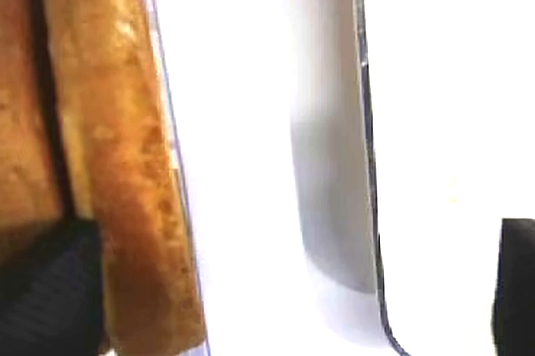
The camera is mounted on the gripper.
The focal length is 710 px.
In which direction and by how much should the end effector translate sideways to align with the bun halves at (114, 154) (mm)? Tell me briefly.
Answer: For the bun halves at (114, 154): 32 mm to the left.
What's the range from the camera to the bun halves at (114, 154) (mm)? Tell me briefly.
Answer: Roughly 121 mm.
